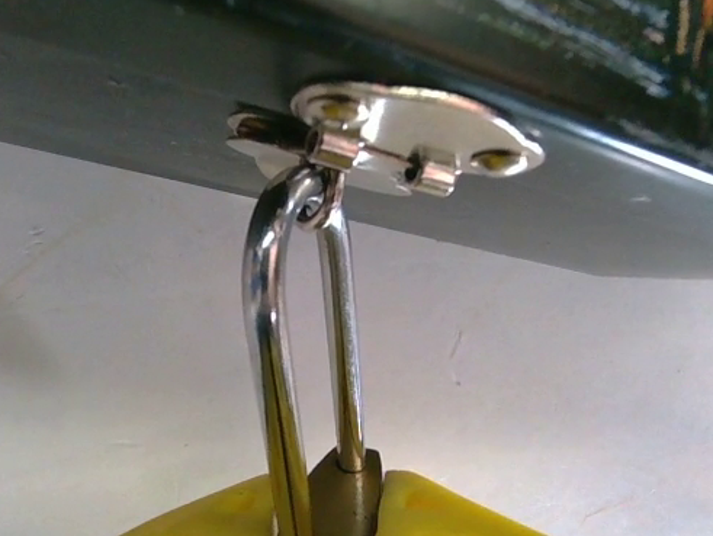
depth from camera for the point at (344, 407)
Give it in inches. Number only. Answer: 3.1
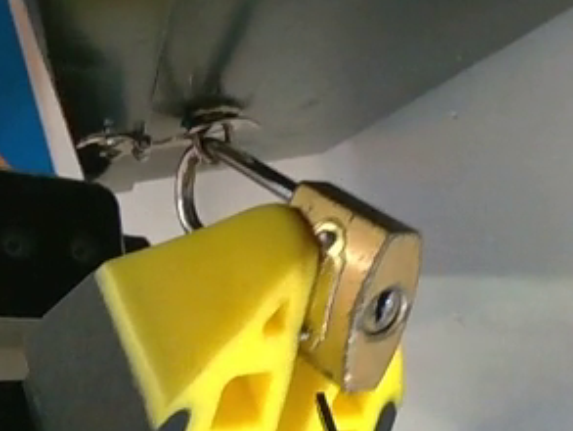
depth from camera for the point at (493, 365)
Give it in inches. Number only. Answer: 8.8
